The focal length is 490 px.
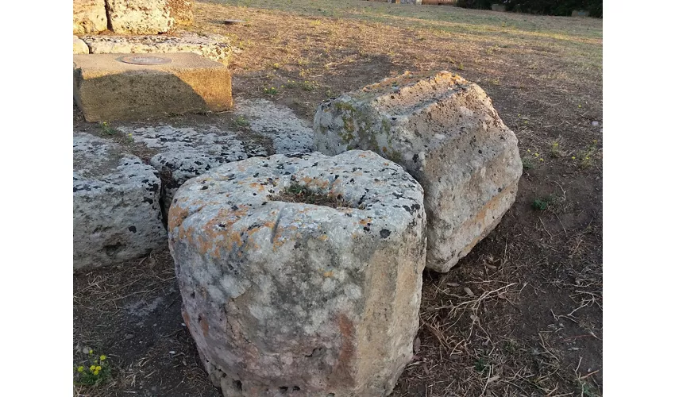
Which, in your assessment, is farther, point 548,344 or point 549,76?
point 549,76

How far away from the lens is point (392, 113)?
8.43 feet

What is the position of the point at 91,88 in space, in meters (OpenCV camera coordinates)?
(-1.83, -0.82, 3.66)

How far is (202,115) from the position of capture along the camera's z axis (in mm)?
4074

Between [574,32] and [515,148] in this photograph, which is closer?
[515,148]

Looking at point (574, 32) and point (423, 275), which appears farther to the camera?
point (574, 32)

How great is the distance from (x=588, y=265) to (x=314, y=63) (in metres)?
4.27

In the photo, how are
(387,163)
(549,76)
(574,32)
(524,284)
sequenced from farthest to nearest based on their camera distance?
(574,32) > (549,76) > (524,284) > (387,163)

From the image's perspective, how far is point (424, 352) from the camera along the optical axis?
2330mm

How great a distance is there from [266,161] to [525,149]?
2276 millimetres

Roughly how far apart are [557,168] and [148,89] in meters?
3.13

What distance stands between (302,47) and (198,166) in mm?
4342

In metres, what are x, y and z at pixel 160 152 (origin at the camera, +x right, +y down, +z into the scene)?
(-1.19, -0.31, 3.31)

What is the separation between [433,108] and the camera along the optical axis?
2.67m

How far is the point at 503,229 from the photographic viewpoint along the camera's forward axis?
304 centimetres

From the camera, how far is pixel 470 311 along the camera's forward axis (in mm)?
2545

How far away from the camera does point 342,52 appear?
679 centimetres

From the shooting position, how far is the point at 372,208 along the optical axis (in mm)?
1869

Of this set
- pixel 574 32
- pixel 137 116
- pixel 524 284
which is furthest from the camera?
pixel 574 32

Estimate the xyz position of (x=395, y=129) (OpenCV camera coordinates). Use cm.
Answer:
(30, -35, 249)

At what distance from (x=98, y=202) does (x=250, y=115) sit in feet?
5.95

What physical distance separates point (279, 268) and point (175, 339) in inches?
38.2

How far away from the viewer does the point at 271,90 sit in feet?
16.3
